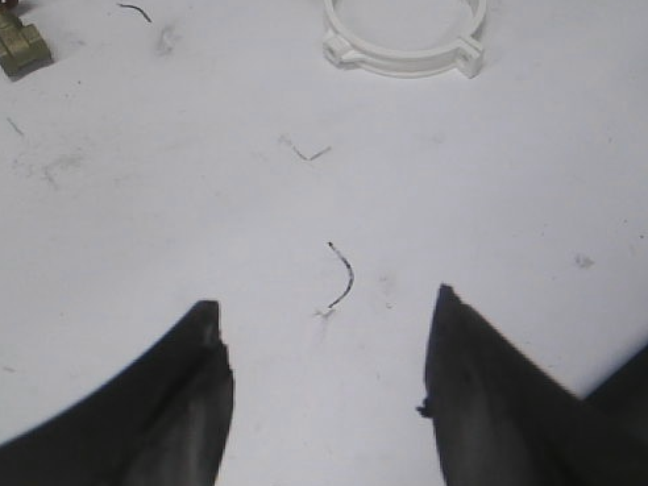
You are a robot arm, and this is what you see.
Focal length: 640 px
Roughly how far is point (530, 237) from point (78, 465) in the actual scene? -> 350 mm
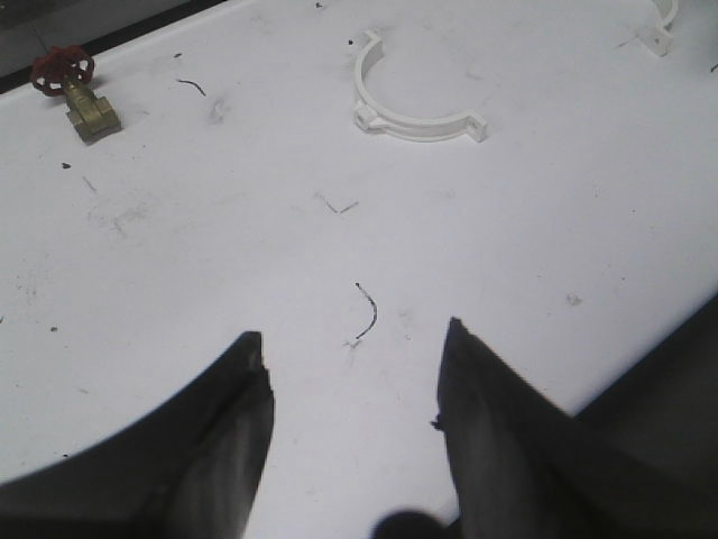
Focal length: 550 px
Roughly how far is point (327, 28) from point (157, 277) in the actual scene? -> 292 mm
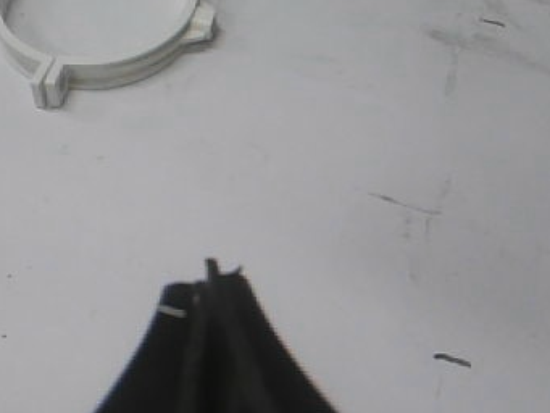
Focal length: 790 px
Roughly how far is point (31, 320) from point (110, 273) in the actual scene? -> 41 mm
